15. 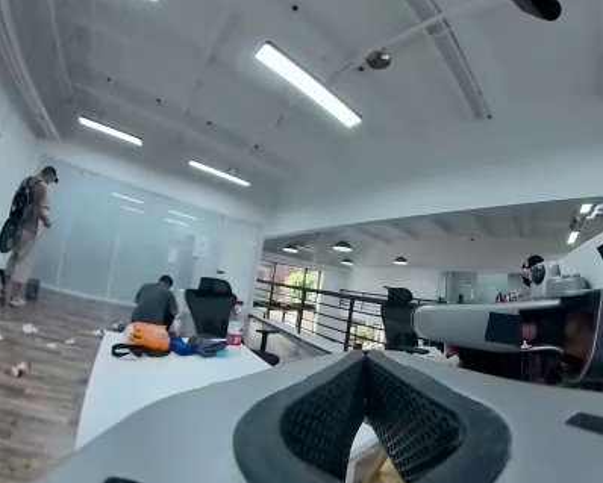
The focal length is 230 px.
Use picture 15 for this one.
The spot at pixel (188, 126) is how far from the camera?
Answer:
approx. 4.30 m
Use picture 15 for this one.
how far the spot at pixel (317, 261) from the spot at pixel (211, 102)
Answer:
approx. 4.19 m
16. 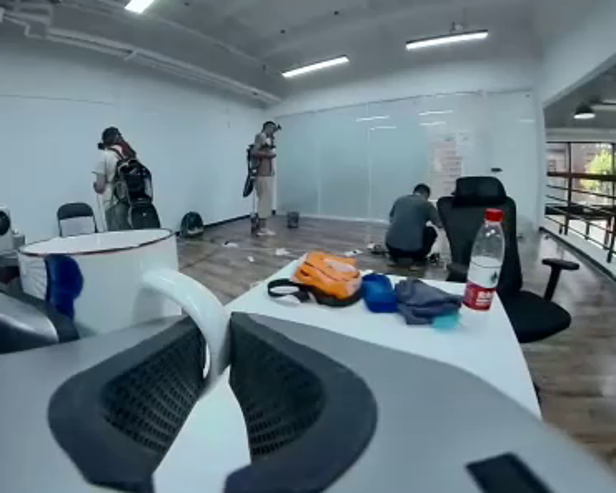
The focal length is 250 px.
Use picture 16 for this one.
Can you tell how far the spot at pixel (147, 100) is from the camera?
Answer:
approx. 2.84 m
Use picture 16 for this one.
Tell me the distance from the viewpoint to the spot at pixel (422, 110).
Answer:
approx. 4.36 m
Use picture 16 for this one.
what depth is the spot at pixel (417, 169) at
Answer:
approx. 4.69 m
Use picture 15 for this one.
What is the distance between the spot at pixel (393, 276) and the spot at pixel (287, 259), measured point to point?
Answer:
approx. 2.78 m
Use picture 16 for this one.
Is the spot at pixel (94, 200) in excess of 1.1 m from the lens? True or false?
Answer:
true
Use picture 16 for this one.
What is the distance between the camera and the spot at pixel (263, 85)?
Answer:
approx. 4.81 m
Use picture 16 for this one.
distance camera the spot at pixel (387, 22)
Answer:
approx. 3.45 m
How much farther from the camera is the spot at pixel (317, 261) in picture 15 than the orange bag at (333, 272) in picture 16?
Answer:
5.25 m
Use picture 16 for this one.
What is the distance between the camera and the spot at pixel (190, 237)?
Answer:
approx. 3.89 m
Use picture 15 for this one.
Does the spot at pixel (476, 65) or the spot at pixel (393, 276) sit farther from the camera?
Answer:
the spot at pixel (393, 276)
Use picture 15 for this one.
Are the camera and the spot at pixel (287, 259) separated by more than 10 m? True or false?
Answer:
false
